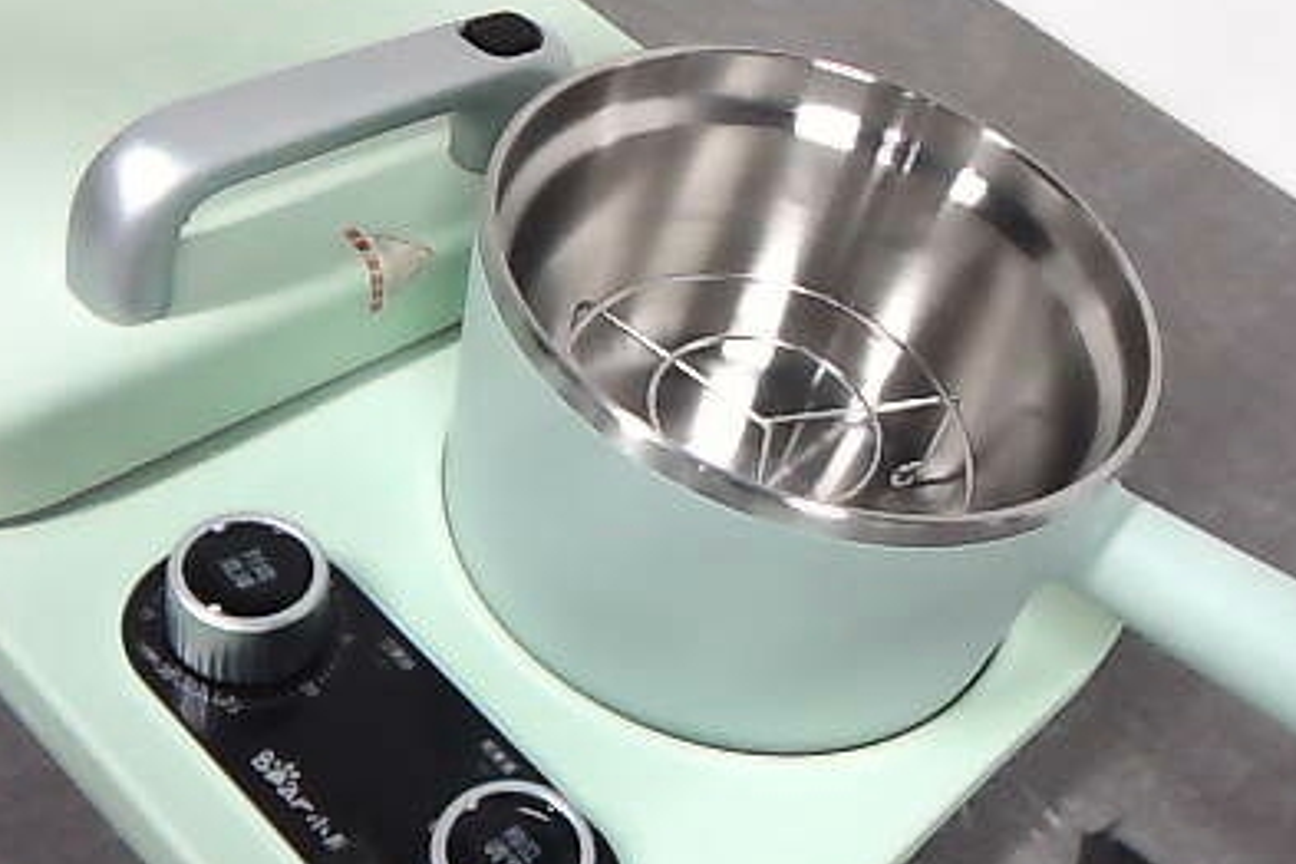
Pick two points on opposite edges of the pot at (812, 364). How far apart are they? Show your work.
Actual size ≈ 14.3 cm
Edge pixels: (937, 710), (956, 113)
Size in pixels = √((956 - 937)² + (710 - 113)²) = 597 px
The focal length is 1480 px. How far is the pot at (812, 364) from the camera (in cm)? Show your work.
Distance from the camera = focal length · actual size / size in pixels = 1480 · 14.3 / 597 = 35.5 cm
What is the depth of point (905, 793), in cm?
34.5
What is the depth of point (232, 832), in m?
0.298
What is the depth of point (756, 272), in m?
0.368
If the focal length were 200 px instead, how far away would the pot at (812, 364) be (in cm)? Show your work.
Distance from the camera = focal length · actual size / size in pixels = 200 · 14.3 / 597 = 4.8 cm
